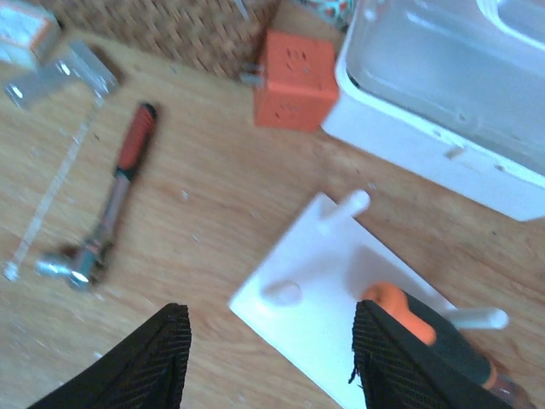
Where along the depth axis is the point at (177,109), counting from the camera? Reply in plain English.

The camera is 29.1 cm from the point at (177,109).

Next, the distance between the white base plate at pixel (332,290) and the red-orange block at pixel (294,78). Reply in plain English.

Best guess: 16.7 cm.

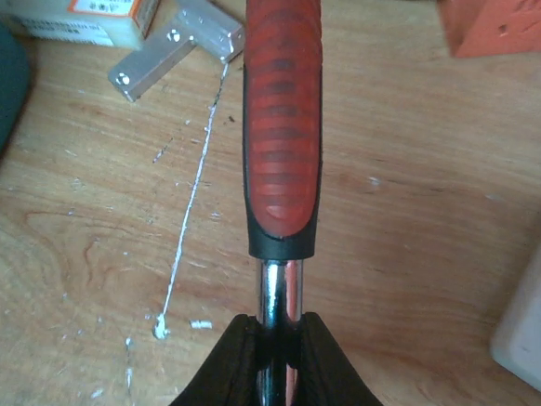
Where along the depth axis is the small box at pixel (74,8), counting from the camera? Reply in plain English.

The camera is 21.4 cm from the small box at pixel (74,8).

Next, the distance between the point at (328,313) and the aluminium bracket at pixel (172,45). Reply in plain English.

Best guess: 17.3 cm.

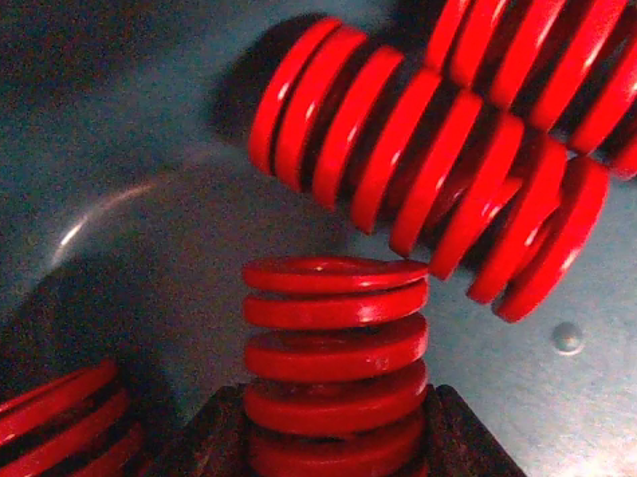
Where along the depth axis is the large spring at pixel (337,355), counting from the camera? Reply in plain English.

The camera is 7.2 cm from the large spring at pixel (337,355).

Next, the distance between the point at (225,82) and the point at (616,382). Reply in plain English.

Best guess: 9.3 cm.

